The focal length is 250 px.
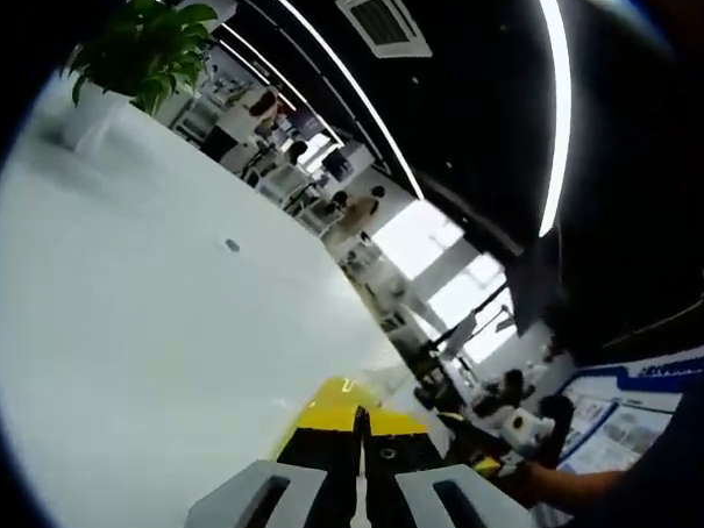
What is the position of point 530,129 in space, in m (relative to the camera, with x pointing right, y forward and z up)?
(1.744, 1.725, 1.434)

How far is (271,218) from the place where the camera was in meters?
0.897

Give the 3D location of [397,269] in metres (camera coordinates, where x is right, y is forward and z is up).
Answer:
(0.946, 5.097, -0.106)

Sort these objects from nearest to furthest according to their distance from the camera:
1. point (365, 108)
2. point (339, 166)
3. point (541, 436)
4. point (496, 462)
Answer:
point (496, 462)
point (541, 436)
point (339, 166)
point (365, 108)

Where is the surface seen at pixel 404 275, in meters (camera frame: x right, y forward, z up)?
(1.099, 5.106, -0.227)

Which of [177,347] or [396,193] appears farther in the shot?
[396,193]

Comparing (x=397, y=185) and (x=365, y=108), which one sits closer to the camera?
(x=365, y=108)

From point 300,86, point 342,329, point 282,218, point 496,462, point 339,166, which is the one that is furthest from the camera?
point 300,86

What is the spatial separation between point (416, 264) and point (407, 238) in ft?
2.259

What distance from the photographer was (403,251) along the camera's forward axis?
5.475 m

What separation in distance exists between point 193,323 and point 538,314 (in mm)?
1451

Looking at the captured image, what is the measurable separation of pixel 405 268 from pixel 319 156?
3794mm

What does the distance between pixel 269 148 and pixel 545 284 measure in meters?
3.357

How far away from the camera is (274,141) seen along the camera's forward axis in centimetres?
290.8

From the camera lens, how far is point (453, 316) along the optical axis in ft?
14.461

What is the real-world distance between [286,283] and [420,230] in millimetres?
5252

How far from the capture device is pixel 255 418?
0.748 feet

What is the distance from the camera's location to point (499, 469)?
0.683 feet

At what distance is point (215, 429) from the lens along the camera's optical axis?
17.5 centimetres

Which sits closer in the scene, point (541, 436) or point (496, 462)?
point (496, 462)

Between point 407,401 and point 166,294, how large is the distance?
64.3 centimetres

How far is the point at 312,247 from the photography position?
3.568 ft

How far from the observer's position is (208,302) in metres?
0.314
